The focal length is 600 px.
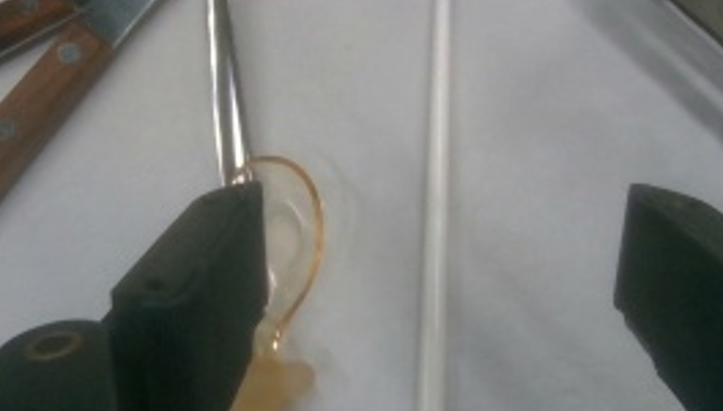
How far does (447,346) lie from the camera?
15.7cm

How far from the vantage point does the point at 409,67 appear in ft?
0.579

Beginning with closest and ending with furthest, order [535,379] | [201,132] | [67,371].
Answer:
[67,371]
[535,379]
[201,132]

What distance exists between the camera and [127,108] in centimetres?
17.7

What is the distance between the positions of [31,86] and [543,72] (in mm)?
146

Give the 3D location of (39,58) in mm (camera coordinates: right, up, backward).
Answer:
(-91, 41, -170)

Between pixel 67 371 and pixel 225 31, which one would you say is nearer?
pixel 67 371

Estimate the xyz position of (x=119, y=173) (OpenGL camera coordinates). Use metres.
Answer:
(-0.069, 0.009, -0.172)

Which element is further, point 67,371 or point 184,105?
point 184,105

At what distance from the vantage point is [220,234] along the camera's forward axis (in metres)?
0.084

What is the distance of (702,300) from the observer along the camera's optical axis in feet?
0.250

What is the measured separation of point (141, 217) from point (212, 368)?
0.102 m

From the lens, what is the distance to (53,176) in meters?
0.173

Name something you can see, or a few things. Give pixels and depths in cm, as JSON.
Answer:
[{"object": "amber plastic spoon", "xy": [280, 264], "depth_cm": 16.3}]

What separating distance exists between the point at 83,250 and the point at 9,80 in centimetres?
5.9

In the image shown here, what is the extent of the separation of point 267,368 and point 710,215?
10.6cm

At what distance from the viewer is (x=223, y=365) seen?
0.082 m

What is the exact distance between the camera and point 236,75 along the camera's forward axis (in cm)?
17.7
